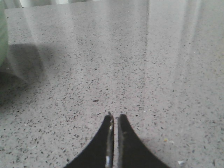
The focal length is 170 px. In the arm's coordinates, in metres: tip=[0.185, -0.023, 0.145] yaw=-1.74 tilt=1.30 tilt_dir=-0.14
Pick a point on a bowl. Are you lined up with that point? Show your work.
Bowl: pixel (2, 39)
Spot straight below the gripper: (118, 155)
Offset right in the picture ≈ -0.125 m
Offset up in the picture ≈ 0.117 m
Picture right, in the arm's axes = (cos(yaw), sin(yaw)) = (cos(-1.74), sin(-1.74)) = (-0.168, -0.986)
Picture up, in the arm's axes = (-sin(yaw), cos(yaw)) = (0.986, -0.168)
Move = offset right × picture right + offset up × picture up = -0.125 × (-0.168, -0.986) + 0.117 × (0.986, -0.168) = (0.136, 0.104) m
New position = tip + move = (0.185, -0.023) + (0.136, 0.104) = (0.321, 0.081) m
Length of the move = √(0.136² + 0.104²) = 0.171 m
Lined up (within 0.02 m)? 0.171 ≥ 0.02, so no
